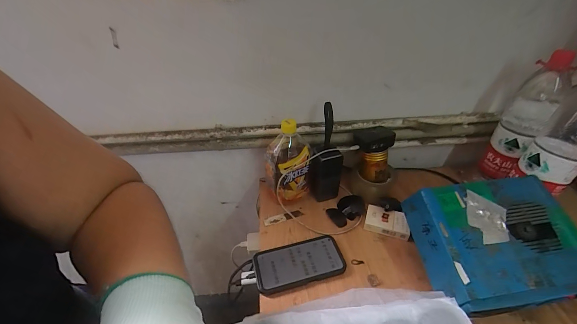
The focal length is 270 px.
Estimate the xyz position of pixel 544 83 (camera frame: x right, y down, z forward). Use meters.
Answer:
(0.492, -0.151, 0.526)

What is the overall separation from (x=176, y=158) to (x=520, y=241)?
0.68 metres

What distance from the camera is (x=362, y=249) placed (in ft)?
1.79

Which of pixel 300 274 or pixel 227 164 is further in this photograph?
pixel 227 164

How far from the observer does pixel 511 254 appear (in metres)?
0.42

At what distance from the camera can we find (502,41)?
0.55 m

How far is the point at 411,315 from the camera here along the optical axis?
0.34 m

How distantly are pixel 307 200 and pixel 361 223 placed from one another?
13.1cm

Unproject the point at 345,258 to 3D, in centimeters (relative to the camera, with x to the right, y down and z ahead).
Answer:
(11.1, 18.9, 53.3)

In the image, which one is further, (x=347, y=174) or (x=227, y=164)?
(x=347, y=174)

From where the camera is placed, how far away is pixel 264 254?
525 mm

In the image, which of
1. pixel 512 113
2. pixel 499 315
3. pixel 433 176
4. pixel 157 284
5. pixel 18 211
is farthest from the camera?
pixel 433 176

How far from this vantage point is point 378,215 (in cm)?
59.4

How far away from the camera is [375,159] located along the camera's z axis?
0.60m

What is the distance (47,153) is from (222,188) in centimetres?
53.3

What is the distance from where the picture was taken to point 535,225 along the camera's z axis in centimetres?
46.0

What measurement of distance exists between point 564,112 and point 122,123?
861mm

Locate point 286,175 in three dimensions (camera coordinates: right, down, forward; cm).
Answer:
(-0.3, 2.9, 57.2)

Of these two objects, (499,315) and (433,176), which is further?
(433,176)

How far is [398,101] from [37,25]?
2.428ft

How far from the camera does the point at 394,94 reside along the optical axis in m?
0.65

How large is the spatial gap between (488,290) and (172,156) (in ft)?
2.09

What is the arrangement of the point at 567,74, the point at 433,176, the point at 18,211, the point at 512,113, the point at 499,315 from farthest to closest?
the point at 433,176 > the point at 512,113 > the point at 567,74 > the point at 499,315 > the point at 18,211
